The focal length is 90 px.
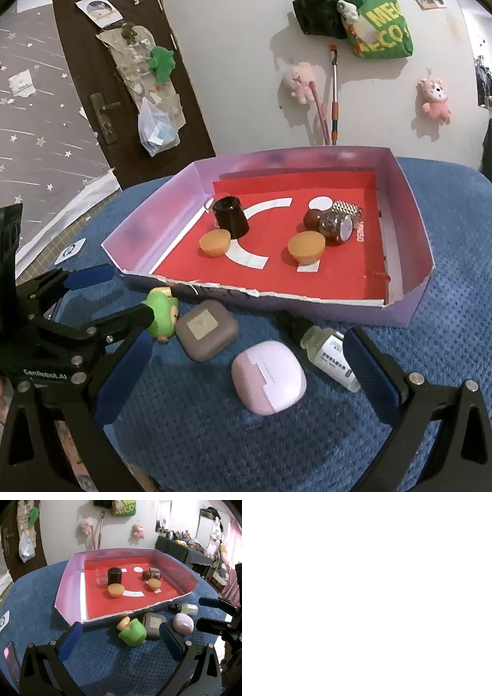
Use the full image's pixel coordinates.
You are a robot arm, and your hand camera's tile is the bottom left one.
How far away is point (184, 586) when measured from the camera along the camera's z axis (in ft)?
0.78

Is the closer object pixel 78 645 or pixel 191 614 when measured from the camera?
pixel 78 645

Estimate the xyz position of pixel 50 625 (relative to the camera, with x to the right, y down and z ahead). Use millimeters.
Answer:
(-145, 61, 147)

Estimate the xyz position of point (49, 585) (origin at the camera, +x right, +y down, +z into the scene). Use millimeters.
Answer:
(-224, -35, 235)

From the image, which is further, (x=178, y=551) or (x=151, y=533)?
(x=151, y=533)

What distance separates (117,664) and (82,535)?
137.8 cm

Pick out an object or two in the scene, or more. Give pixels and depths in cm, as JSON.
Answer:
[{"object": "tray", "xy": [66, 584], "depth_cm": 17.1}]

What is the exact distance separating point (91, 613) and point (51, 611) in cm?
10.3

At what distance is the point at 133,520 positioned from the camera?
3.327 feet

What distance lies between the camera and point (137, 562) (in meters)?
0.33

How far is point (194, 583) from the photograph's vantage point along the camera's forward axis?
198 mm

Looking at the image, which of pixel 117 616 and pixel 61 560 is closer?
pixel 117 616

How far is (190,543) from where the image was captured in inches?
46.30

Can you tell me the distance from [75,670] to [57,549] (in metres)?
1.45

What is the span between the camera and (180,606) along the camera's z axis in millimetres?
182

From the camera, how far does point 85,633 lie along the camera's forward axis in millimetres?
150

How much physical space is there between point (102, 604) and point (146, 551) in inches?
10.50

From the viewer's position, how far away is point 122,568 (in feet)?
1.03
